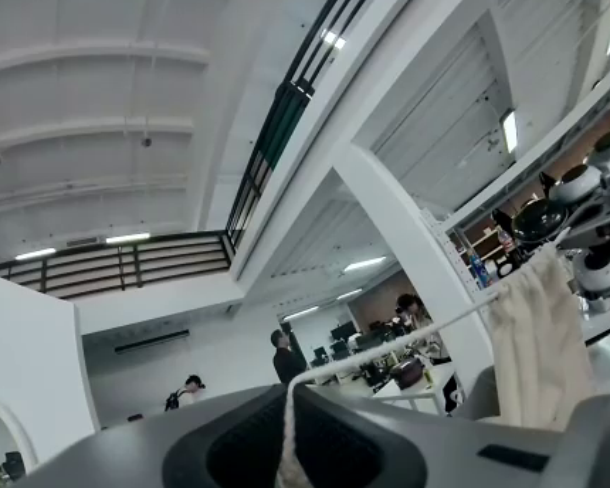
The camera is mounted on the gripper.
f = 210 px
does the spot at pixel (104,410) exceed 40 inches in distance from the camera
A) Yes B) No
A)
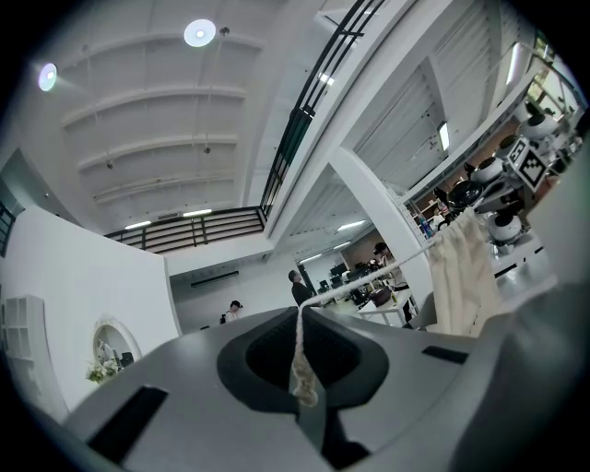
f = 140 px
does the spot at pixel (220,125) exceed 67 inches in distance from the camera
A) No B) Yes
B)
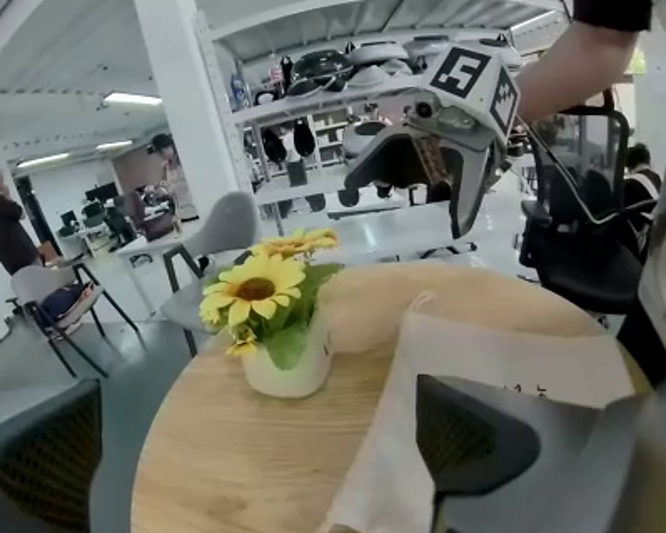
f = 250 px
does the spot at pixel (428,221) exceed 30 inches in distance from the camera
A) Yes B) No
A)
